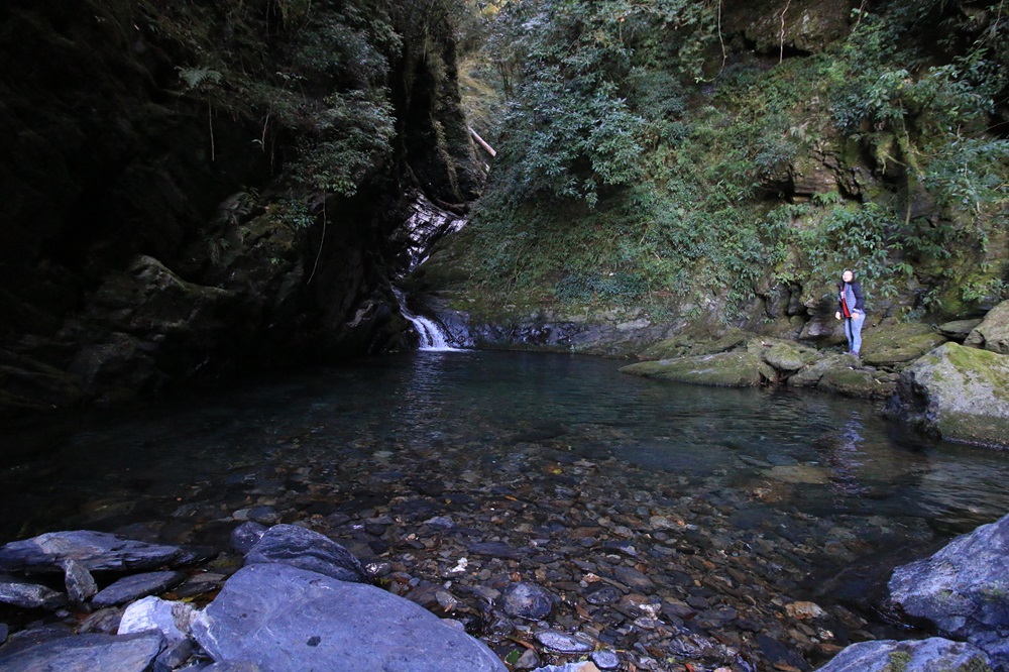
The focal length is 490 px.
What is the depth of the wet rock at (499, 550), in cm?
300.2
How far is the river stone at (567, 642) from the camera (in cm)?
221.5
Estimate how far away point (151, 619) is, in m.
2.15
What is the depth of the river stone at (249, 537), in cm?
301.2
